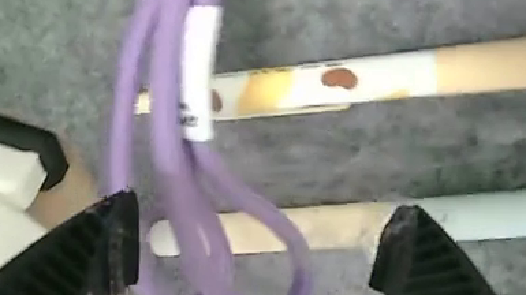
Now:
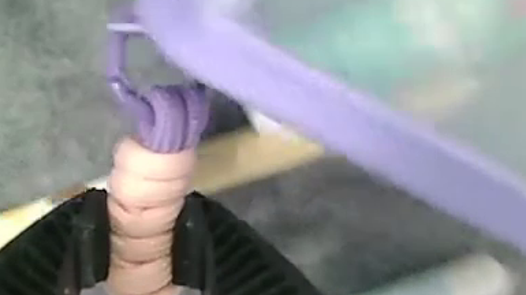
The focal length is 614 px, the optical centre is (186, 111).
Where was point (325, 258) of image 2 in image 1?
[514, 142]
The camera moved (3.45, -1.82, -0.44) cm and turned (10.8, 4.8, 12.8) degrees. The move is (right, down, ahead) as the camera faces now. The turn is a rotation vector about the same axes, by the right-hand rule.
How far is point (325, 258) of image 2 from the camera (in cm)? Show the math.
In image 1: (514, 142)
Lens distortion: small
Without the rotation = (514, 142) rotated by (-10.8, -4.8, -12.8) degrees = (467, 189)
Parallax in x = 467 - 325 = 142 px
Pixels from centre = 467 - 186 = 281 px
Depth = (focal length × move right - pixels from centre × move ahead) / parallax = (614 × 3.45 - 281 × (-0.44)) / 142 = (2118.3 - (-123.64)) / 142 = 2241.94 / 142 = 15.8 cm
